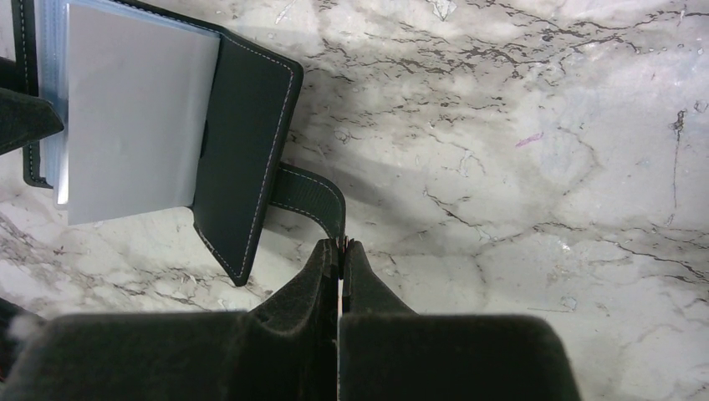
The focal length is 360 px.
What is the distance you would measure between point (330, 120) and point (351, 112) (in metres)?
0.011

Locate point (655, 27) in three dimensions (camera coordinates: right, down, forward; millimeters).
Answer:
(105, -61, 126)

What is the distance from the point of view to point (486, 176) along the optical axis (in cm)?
15.9

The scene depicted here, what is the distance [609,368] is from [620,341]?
1.5cm

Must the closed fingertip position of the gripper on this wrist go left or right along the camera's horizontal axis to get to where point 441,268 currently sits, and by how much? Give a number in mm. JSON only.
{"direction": "right", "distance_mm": 47}

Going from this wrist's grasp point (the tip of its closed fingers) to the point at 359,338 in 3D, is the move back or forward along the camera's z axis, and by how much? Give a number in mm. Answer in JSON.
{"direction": "back", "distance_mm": 117}

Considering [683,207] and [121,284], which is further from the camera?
[121,284]

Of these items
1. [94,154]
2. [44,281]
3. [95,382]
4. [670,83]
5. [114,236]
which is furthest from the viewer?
[44,281]

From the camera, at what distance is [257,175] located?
15.8 cm

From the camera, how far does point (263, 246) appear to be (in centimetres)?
20.9

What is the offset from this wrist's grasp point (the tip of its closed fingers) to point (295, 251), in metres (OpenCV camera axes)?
(-0.029, 0.008, 0.053)

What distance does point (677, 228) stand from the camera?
0.141 metres

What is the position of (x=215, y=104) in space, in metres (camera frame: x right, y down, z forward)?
(-0.070, -0.049, 0.180)

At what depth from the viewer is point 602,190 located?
0.145 metres

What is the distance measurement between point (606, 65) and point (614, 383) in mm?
141

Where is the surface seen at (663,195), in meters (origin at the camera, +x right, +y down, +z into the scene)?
(0.119, -0.003, 0.139)

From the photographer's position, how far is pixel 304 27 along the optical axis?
166 mm

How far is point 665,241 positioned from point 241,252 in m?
0.179

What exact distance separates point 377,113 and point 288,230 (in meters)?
0.081

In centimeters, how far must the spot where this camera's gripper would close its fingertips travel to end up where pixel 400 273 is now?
4.9

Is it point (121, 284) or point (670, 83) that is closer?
point (670, 83)

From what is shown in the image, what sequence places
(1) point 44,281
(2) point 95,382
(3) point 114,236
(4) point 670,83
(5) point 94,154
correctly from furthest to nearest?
(1) point 44,281, (3) point 114,236, (5) point 94,154, (4) point 670,83, (2) point 95,382

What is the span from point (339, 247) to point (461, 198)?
6.5 centimetres

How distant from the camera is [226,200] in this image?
17.6 centimetres

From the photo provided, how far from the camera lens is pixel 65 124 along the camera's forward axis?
0.151 m

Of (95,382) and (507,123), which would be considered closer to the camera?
(95,382)

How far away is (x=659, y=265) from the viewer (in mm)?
146
